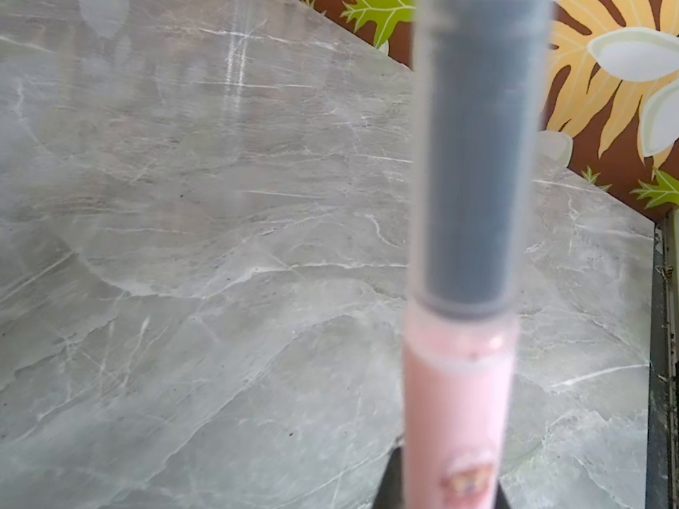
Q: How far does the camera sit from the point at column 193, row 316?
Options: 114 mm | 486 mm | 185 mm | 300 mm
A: 300 mm
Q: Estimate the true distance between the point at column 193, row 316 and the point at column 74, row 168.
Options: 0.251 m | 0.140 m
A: 0.140 m
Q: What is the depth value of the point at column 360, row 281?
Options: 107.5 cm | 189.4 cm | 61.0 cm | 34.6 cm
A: 34.6 cm
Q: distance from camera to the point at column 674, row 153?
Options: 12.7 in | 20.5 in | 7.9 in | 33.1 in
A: 20.5 in
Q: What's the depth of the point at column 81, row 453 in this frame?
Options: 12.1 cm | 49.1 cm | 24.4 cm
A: 24.4 cm
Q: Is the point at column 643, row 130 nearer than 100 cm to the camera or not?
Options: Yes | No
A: Yes
